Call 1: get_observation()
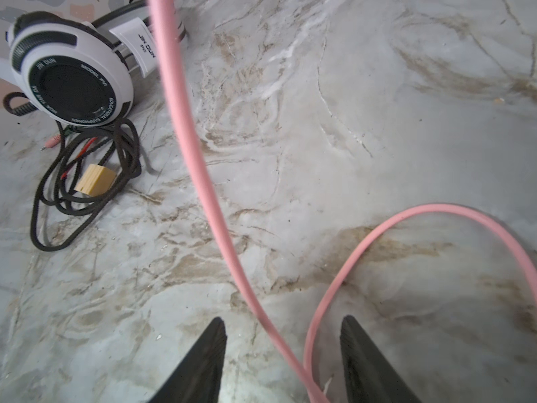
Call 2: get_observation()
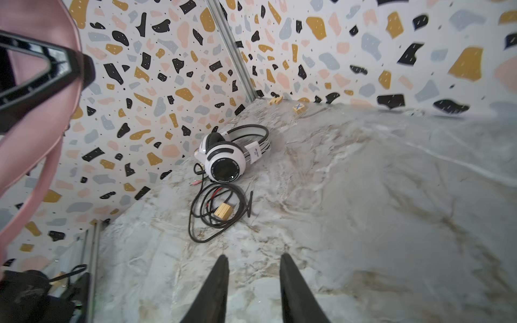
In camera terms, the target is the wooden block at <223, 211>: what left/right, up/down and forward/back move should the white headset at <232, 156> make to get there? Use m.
0.015 m to the left, 0.110 m down, 0.022 m back
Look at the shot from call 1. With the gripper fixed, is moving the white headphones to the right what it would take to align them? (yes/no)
Yes
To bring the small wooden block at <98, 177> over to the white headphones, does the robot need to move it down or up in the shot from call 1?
Up
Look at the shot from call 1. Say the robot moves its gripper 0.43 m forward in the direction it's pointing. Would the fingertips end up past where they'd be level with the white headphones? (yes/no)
Yes
